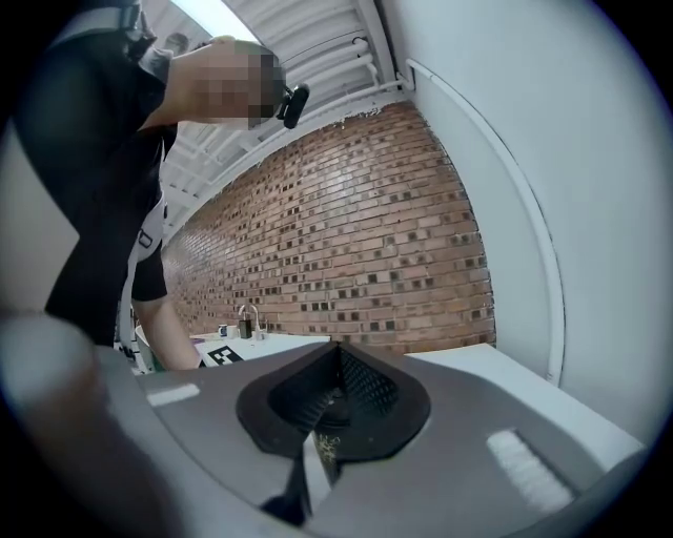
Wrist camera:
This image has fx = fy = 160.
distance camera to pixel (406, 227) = 0.746 m
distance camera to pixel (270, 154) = 1.311 m
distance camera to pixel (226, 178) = 1.542 m
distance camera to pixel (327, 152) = 1.023 m
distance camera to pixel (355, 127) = 0.973 m
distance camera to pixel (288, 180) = 1.125 m
